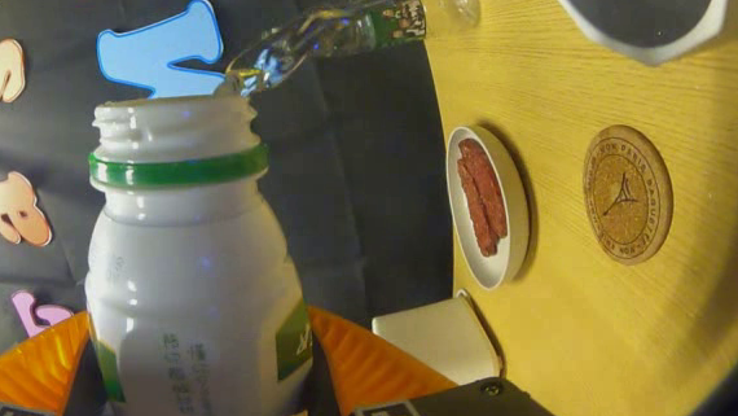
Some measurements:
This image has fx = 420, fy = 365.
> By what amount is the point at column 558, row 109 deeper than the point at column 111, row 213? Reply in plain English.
It's 18.6 cm farther away.
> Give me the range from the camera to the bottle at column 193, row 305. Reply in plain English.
It's 8.1 cm away.
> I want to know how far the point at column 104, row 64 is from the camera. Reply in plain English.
I'd say 71.8 cm.
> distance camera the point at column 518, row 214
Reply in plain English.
33.9 cm from the camera.
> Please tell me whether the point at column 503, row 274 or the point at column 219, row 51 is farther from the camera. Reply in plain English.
Farther: the point at column 219, row 51
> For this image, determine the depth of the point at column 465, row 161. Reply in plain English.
I'd say 42.7 cm.
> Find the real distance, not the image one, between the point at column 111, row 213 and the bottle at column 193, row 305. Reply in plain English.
About 2.9 cm.
